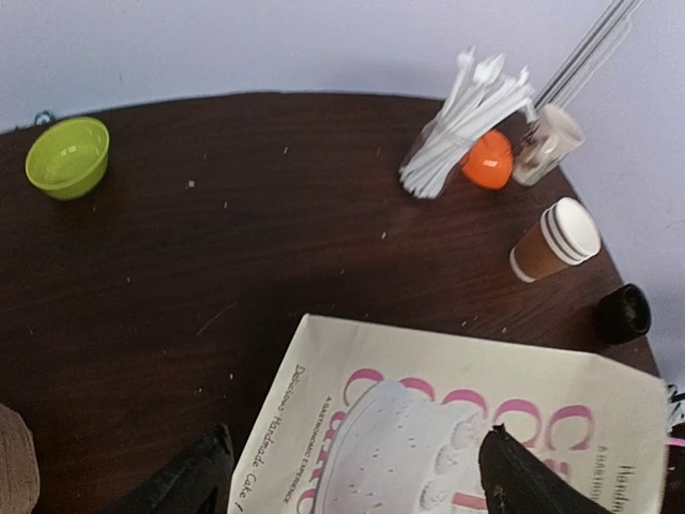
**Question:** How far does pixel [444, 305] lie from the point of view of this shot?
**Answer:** Looks like 44 centimetres.

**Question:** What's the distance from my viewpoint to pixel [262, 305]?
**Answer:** Its depth is about 37 centimetres.

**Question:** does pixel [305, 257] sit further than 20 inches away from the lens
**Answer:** No.

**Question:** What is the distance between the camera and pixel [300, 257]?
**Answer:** Roughly 41 centimetres from the viewpoint.

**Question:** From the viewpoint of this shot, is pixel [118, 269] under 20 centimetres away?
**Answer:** No.

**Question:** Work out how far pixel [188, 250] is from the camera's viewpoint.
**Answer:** Roughly 37 centimetres from the viewpoint.

